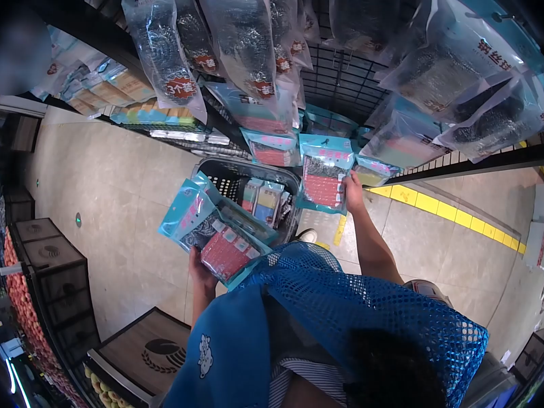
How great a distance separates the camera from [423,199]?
113.2cm

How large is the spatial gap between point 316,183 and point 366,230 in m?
0.204

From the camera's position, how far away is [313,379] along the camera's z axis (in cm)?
12.8

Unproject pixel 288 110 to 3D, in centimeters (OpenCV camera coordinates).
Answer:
(3.1, -17.8, 37.0)

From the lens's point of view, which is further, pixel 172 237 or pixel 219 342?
pixel 172 237

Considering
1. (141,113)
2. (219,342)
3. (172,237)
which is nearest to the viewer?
(219,342)

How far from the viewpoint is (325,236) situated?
1.236 metres

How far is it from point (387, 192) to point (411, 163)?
2.937 feet

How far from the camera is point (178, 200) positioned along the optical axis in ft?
1.266

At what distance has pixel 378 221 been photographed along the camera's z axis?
1.173m

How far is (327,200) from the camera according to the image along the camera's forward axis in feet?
1.874

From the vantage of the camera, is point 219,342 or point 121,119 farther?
point 121,119

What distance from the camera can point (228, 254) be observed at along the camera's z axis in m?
0.392

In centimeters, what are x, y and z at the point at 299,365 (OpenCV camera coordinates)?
(2.5, 14.6, 14.6)

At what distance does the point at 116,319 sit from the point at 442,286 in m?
3.286

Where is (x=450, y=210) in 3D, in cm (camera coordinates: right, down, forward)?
(127.9, 2.9, 108.4)

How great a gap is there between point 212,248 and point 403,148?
43.0cm

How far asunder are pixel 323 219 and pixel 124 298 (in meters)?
2.037

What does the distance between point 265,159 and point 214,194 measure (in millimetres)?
303

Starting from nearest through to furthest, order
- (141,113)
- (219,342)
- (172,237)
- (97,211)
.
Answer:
(219,342) < (172,237) < (141,113) < (97,211)

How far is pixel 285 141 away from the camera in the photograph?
581 mm

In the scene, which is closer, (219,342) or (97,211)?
(219,342)

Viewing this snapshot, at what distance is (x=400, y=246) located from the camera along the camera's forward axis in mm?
1142
